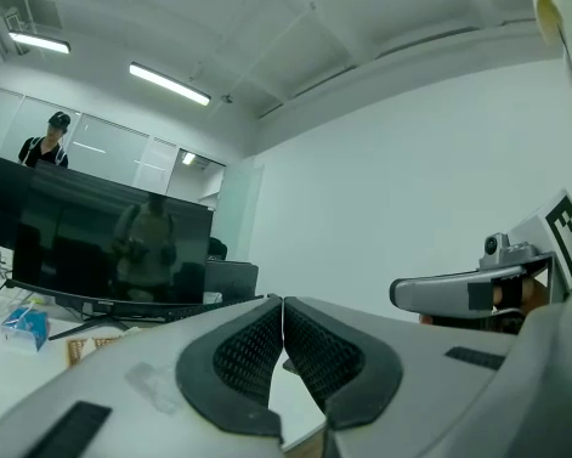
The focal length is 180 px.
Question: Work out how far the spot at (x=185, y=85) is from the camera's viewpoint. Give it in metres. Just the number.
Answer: 1.77

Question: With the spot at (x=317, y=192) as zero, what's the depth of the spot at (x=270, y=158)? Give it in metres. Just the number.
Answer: 0.73

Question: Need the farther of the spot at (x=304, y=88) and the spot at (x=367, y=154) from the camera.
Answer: spot at (x=304, y=88)

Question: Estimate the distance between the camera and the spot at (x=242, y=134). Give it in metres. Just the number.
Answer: 3.18

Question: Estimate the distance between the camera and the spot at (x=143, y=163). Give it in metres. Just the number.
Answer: 2.19

